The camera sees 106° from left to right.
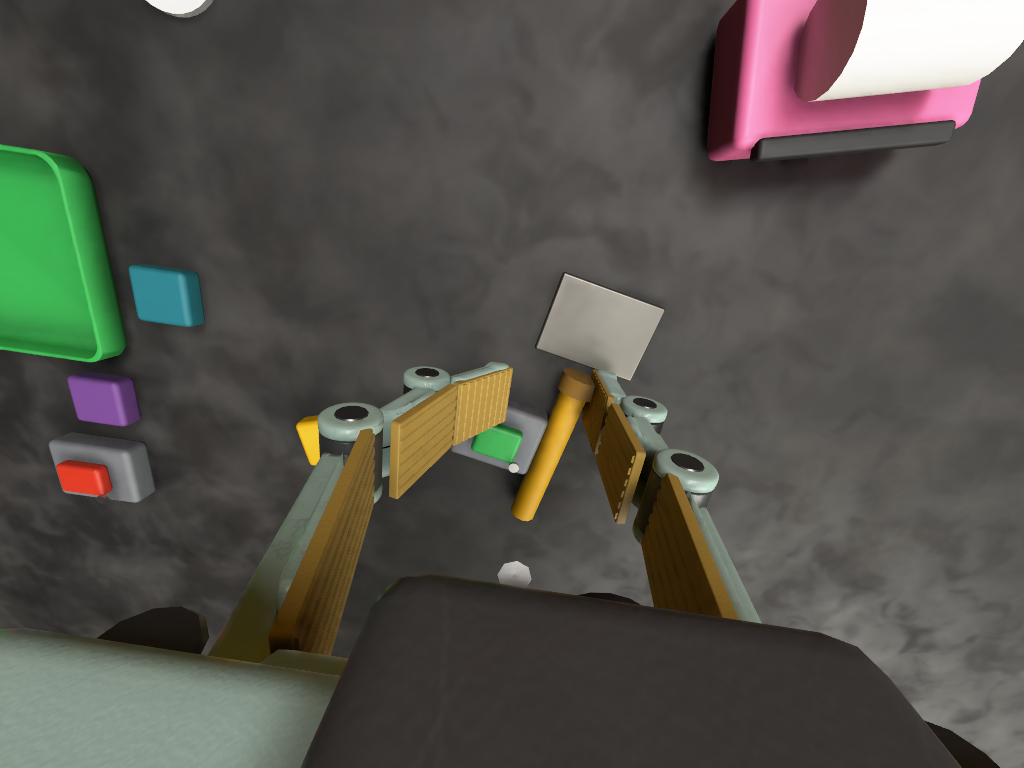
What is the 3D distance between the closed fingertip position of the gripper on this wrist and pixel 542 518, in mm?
101

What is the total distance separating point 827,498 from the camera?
24.9 centimetres

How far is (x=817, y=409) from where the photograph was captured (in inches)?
8.99

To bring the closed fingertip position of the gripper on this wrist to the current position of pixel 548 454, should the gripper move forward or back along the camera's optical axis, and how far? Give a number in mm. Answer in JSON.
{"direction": "forward", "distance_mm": 21}

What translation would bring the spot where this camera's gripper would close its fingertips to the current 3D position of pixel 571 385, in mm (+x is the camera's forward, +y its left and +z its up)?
(3, -24, 8)

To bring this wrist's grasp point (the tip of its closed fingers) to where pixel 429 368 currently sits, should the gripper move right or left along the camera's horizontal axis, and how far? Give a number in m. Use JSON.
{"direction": "left", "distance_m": 0.047}

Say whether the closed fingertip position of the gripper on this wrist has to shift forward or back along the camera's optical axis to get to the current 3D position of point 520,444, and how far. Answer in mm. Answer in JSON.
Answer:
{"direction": "forward", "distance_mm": 21}

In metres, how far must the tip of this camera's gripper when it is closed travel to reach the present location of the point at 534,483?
0.059

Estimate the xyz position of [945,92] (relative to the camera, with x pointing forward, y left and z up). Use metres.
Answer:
(0.148, -0.167, 0.112)

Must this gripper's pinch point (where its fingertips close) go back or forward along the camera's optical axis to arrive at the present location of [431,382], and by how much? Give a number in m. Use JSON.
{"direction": "back", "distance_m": 0.037}

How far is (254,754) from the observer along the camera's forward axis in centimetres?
3.1

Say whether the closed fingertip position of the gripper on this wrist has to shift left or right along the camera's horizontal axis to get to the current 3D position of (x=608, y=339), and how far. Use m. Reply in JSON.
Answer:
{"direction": "right", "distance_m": 0.045}

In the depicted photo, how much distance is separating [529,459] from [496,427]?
0.032 metres

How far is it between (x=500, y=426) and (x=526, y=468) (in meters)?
0.035

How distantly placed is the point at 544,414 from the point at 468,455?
0.169 ft

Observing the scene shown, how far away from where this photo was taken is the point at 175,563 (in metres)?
0.289

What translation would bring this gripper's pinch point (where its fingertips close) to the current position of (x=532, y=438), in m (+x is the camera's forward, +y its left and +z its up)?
(0.019, -0.003, -0.023)

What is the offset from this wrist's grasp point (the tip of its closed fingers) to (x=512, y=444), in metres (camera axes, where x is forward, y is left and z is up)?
(0.012, 0.008, -0.025)

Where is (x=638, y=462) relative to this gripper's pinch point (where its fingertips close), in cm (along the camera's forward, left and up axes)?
(-6.8, -3.7, -1.9)

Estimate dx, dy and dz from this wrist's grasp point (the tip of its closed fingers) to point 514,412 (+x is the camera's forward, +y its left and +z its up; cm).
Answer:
(1.4, 0.7, -0.7)
